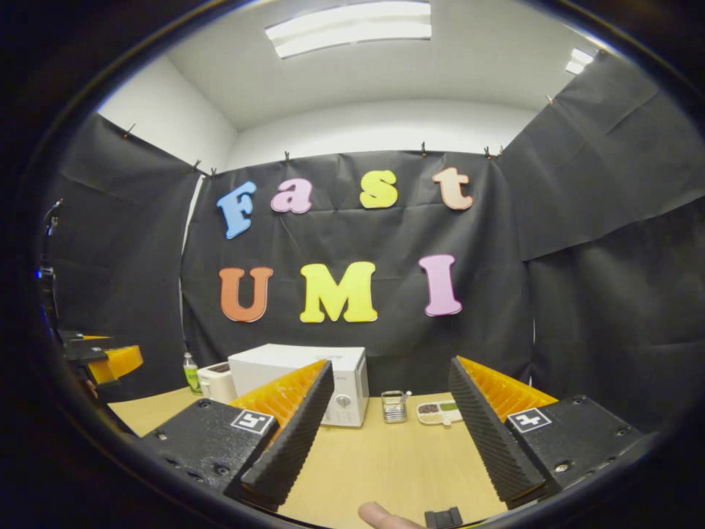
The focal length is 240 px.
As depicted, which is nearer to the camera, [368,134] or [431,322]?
[431,322]

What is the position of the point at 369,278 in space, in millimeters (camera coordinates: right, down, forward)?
(76, 68, 1043)

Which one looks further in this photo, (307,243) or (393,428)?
(307,243)

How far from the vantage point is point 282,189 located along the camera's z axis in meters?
1.201

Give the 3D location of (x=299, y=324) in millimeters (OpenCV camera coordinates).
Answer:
(-245, 307, 1031)

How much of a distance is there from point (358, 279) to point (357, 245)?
17.8 cm

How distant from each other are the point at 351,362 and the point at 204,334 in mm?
829

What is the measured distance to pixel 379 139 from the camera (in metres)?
1.386

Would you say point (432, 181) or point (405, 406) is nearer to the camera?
point (405, 406)

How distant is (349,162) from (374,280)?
75.8 centimetres

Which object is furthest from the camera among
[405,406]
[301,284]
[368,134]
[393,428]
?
[368,134]

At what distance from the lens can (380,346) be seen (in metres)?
0.952

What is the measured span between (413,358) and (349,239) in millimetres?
673

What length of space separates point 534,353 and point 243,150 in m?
2.658

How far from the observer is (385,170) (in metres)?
1.168

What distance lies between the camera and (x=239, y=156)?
173.9 cm

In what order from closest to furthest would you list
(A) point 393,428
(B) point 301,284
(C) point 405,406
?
(A) point 393,428, (C) point 405,406, (B) point 301,284

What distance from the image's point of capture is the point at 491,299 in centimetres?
90.5

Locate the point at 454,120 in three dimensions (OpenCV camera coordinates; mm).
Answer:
(807, -1392, 1497)

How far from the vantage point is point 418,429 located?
1.705 ft

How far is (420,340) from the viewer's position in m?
0.931

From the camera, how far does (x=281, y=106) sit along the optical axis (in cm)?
173.2

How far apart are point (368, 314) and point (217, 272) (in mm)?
798
